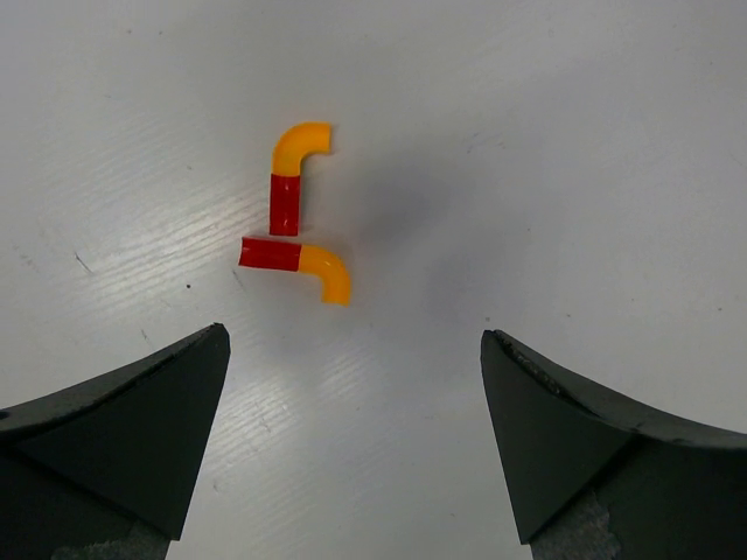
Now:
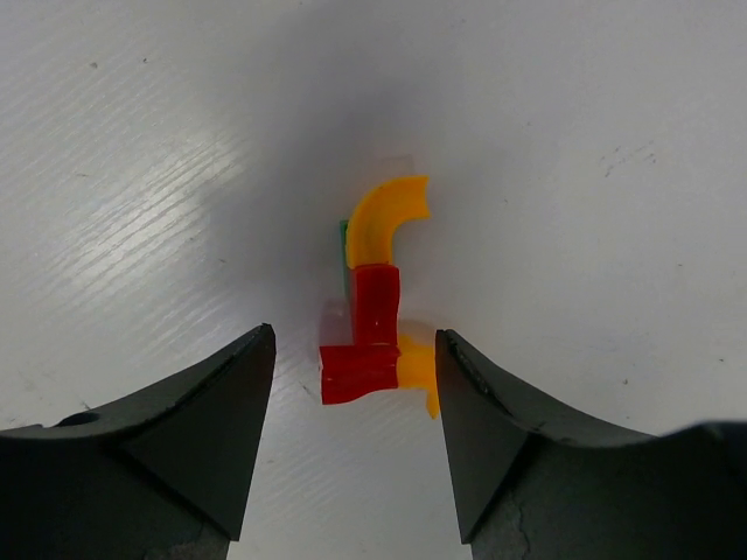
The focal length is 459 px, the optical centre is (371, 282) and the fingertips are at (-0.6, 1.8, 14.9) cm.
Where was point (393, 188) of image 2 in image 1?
[306, 128]
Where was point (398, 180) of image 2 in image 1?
[310, 123]
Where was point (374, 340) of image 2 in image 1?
[282, 231]
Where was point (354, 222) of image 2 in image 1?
[276, 148]
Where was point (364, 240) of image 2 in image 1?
[281, 160]
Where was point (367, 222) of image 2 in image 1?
[284, 148]
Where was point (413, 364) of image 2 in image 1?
[311, 256]
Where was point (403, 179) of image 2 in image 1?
[313, 122]
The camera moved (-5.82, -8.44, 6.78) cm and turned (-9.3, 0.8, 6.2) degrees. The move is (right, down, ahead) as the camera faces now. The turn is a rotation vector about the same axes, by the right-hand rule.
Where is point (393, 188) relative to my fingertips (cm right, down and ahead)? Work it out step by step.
Match in image 1: (306, 128)
Lens distortion: small
Without the rotation = (306, 128) rotated by (9.3, -0.8, -6.2) degrees = (273, 48)
Disparity in y = 48 − 188 = -140 px
Pixels from centre = 48 − 282 = -234 px
Depth = (focal length × move down − pixels from centre × move ahead) / disparity = (459 × (-8.44) − (-234) × 6.78) / (-140) = (-3873.96 − (-1586.52)) / (-140) = -2287.44 / (-140) = 16.3 cm
Right of the camera = (x − centre x) × depth / focal length = (393 − 371) × 16.3 / 459 = 0.8 cm
Down from the camera = (y − centre y) × depth / focal length = (188 − 282) × 16.3 / 459 = -3.3 cm
Offset = (right, down, depth) − fingertips = (0.8, -3.3, 16.3) − (-0.6, 1.8, 14.9) = (1.4, -5.1, 1.4) cm
Would closing now pinch that exact spot? no
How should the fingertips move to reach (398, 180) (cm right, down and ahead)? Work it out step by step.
Match in image 1: (310, 123)
Lens distortion: small
Without the rotation = (310, 123) rotated by (9.3, -0.8, -6.2) degrees = (276, 42)
Disparity in y = 42 − 180 = -138 px
Pixels from centre = 42 − 282 = -240 px
Depth = (focal length × move down − pixels from centre × move ahead) / disparity = (459 × (-8.44) − (-240) × 6.78) / (-138) = (-3873.96 − (-1627.2)) / (-138) = -2246.76 / (-138) = 16.3 cm
Right of the camera = (x − centre x) × depth / focal length = (398 − 371) × 16.3 / 459 = 1.0 cm
Down from the camera = (y − centre y) × depth / focal length = (180 − 282) × 16.3 / 459 = -3.6 cm
Offset = (right, down, depth) − fingertips = (1.0, -3.6, 16.3) − (-0.6, 1.8, 14.9) = (1.6, -5.4, 1.4) cm
Would closing now pinch that exact spot? no
